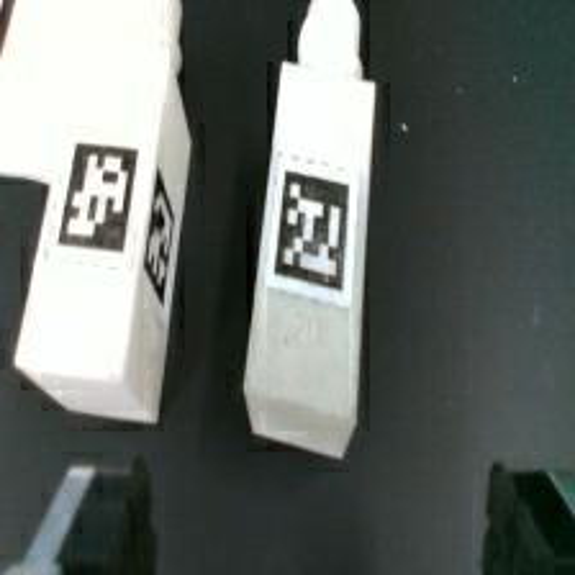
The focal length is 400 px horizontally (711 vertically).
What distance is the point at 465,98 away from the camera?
6.54 inches

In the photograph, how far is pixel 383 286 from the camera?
0.483ft

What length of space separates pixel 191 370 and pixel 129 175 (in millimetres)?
42

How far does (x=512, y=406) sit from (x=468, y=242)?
3.6cm

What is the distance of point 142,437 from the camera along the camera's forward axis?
134mm

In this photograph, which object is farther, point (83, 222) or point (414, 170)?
point (414, 170)

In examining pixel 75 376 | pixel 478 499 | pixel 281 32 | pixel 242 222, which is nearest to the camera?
pixel 75 376

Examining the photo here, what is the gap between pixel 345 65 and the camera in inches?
5.42

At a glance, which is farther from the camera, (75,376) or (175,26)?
(175,26)

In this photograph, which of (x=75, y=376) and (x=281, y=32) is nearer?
(x=75, y=376)

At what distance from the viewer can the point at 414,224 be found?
0.153 meters

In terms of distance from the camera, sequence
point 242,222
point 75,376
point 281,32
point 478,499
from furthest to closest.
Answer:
point 281,32 > point 242,222 > point 478,499 > point 75,376

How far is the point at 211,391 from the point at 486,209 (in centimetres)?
10.9

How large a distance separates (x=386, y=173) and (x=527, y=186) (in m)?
0.054

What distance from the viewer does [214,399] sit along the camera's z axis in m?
0.137

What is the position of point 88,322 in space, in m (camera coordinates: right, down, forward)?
(-0.056, 0.006, 0.112)

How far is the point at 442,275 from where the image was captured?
148 mm

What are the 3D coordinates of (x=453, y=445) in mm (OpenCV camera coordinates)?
(54, 30, 135)

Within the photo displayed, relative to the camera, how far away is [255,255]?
149 mm

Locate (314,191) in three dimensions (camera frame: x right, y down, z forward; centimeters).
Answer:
(0.7, -1.5, 12.1)

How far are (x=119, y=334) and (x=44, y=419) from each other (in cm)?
4.5

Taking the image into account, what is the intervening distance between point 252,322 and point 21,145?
10.8cm

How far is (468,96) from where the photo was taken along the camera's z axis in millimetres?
166
